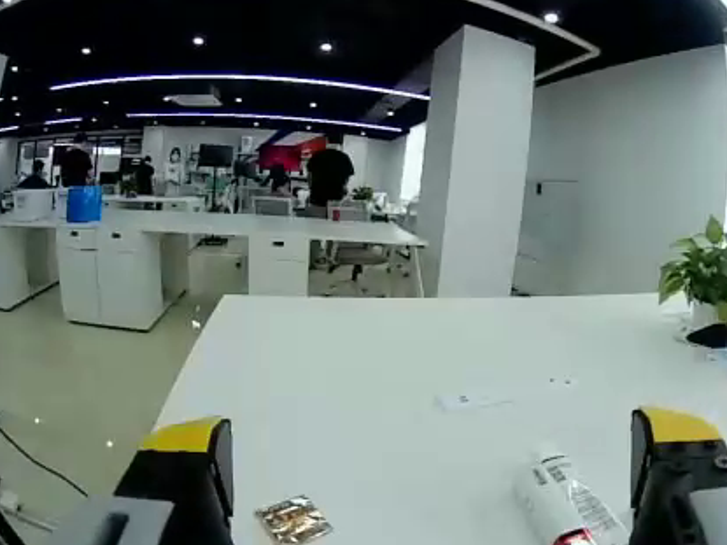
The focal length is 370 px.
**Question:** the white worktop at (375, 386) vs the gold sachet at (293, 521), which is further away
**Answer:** The white worktop, I'd say.

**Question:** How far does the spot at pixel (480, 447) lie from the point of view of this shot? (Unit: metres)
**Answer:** Estimated at 0.434 metres.

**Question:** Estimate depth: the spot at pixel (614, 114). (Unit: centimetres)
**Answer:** The spot at pixel (614, 114) sits about 290.0 centimetres away.

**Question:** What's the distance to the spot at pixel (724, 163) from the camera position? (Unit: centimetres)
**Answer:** Maybe 161.3 centimetres.

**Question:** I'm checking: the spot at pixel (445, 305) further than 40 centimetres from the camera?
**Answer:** yes

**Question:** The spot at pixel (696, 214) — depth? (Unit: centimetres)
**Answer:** 194.5 centimetres, roughly.

